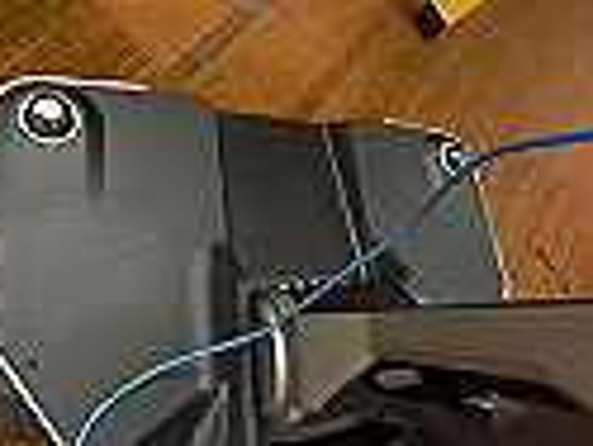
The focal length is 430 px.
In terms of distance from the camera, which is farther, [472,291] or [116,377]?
[472,291]

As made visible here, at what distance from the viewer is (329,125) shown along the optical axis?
2.091 ft

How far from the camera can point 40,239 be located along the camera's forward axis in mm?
392

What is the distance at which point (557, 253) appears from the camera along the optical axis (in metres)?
1.206

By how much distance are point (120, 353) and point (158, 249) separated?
10.4 centimetres

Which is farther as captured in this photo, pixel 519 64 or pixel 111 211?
pixel 519 64

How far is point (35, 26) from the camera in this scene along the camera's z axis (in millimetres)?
712

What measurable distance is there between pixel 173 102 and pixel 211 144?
0.065 meters

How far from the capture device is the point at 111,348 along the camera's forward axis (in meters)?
0.385

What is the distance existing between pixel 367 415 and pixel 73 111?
1.277 feet

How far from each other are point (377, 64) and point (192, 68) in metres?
0.455

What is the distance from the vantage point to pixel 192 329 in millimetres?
412

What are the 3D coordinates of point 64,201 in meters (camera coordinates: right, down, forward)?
(-0.224, -0.021, 0.410)

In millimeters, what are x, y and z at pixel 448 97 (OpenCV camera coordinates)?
(396, -329, 1133)

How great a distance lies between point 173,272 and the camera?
42.7 cm

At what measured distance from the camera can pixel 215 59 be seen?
0.849 metres

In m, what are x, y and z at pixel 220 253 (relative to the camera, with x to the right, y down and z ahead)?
(-0.080, 0.032, 0.450)

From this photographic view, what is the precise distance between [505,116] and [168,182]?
107.4cm

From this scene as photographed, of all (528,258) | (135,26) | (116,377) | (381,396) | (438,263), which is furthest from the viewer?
(528,258)

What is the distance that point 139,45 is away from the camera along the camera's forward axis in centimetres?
78.4

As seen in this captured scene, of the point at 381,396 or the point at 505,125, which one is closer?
the point at 381,396

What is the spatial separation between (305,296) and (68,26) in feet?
2.138

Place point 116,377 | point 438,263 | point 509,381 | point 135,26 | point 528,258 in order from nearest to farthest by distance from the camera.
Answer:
1. point 509,381
2. point 116,377
3. point 438,263
4. point 135,26
5. point 528,258
